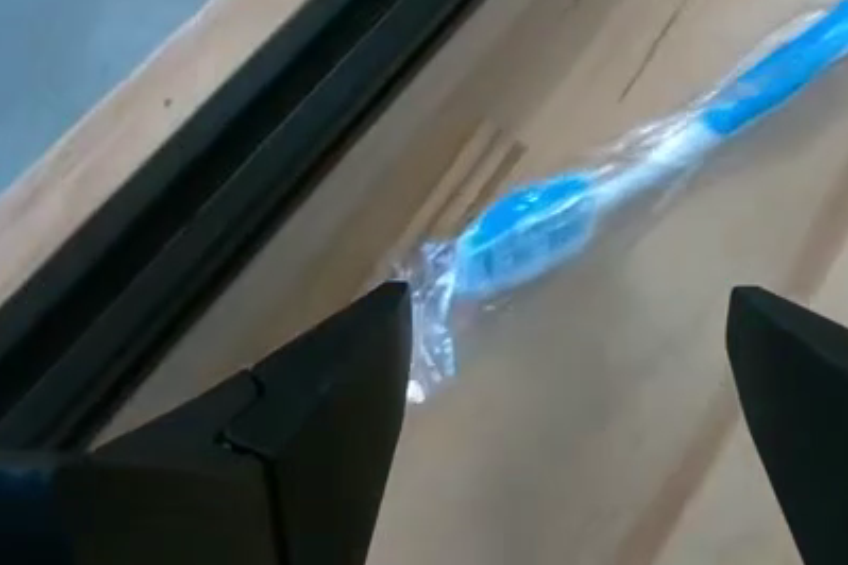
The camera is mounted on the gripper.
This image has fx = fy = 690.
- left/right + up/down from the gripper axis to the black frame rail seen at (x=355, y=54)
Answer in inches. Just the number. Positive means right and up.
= [-1.6, 1.5]
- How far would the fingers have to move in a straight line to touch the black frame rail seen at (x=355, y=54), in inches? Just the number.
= 2.7
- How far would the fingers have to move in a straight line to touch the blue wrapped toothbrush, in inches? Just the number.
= 2.6
